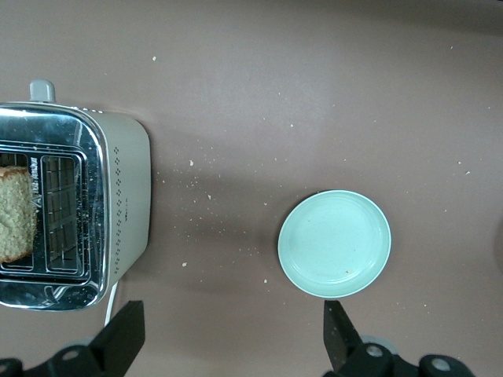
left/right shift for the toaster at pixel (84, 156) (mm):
177 to the left
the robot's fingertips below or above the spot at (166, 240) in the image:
below
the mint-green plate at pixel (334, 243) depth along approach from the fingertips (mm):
379
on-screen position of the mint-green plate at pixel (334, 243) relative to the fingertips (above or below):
above
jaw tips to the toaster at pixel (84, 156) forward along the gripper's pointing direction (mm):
177
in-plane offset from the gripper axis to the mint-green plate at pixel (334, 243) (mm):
154 to the right, 65 down
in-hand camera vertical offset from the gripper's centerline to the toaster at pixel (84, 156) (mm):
86 up
